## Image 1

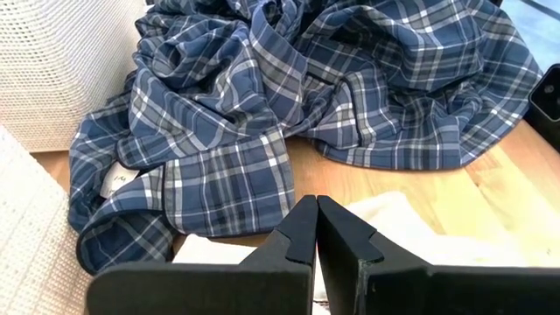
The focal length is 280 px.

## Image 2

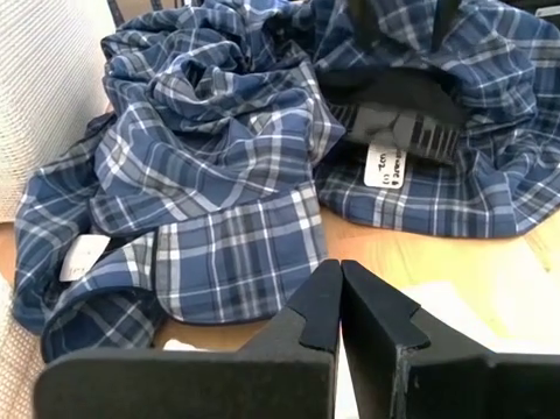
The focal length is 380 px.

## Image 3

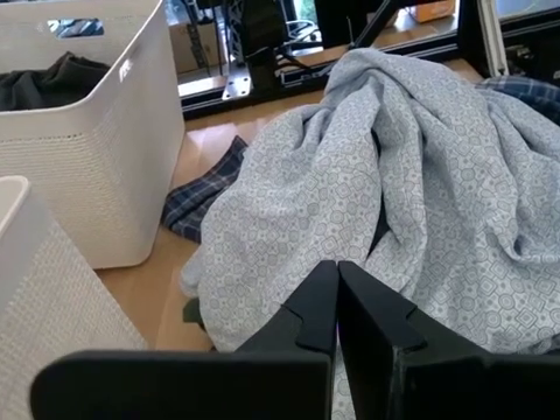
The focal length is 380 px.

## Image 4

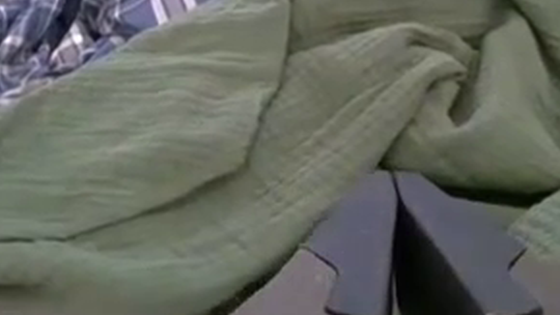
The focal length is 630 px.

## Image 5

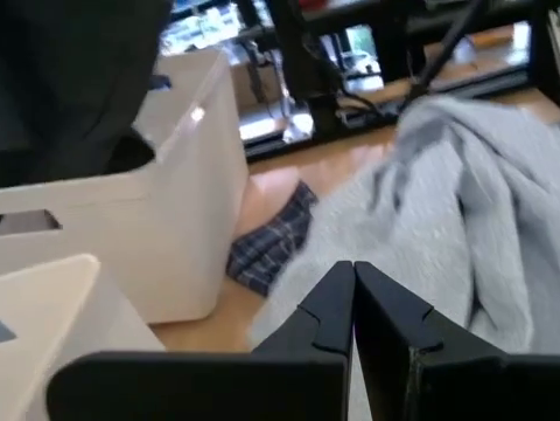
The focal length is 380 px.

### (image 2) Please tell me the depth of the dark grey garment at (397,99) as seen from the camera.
12.1 inches

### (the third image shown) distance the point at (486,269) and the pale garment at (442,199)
1.9 inches

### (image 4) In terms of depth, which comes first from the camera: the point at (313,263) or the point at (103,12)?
The point at (313,263)

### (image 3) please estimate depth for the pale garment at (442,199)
8.6 inches

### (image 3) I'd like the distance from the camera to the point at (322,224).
8.6 inches

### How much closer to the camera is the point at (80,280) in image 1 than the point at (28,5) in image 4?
6.1 inches

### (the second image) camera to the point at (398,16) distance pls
11.1 inches

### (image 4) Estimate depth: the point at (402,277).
3.6 inches

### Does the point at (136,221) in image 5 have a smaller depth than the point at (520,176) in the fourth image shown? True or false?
False

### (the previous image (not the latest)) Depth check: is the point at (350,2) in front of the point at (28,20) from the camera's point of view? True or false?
True

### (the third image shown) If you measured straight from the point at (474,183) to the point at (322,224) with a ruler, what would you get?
3.5 inches

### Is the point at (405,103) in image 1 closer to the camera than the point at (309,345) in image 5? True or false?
False

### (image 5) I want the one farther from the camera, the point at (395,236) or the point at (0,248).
The point at (0,248)

